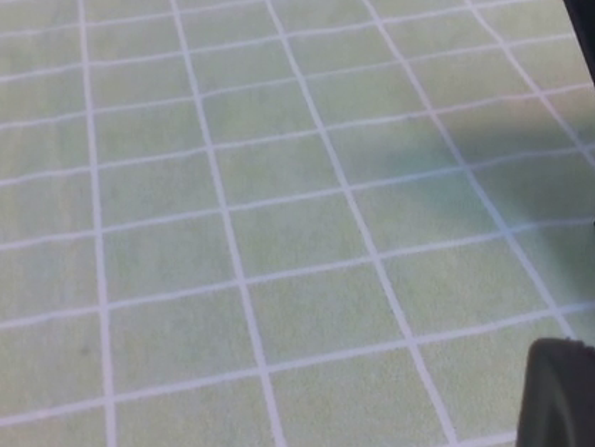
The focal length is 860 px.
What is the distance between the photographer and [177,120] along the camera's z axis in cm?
36.7

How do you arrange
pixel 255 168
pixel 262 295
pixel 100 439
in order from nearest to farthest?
1. pixel 100 439
2. pixel 262 295
3. pixel 255 168

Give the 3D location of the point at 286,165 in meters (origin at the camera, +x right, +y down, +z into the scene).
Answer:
(-0.004, -0.023, 0.341)

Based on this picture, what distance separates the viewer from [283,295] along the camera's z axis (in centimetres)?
29.0

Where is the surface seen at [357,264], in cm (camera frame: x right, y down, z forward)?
(2.1, 1.4, 30.0)

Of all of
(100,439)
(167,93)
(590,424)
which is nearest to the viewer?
(590,424)

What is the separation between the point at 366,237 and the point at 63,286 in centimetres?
10.8

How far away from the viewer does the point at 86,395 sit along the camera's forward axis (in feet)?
0.862

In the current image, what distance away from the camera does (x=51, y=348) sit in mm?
276

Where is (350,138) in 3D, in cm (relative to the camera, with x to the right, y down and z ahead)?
(2.2, -3.5, 35.2)

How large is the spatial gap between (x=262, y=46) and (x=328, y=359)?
7.47 inches

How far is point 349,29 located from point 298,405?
0.217 meters

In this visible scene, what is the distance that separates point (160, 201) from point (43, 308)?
0.063m

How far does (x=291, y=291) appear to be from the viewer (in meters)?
0.292

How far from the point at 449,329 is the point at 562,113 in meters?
0.126

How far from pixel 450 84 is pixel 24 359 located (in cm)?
21.2

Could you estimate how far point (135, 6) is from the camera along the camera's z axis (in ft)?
1.452

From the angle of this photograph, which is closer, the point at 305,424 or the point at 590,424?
the point at 590,424

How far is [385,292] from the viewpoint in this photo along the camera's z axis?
0.949 ft

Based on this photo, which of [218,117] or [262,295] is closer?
[262,295]

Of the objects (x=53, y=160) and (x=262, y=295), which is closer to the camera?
(x=262, y=295)

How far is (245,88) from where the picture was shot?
1.256 feet

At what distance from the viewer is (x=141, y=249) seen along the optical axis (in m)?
0.309
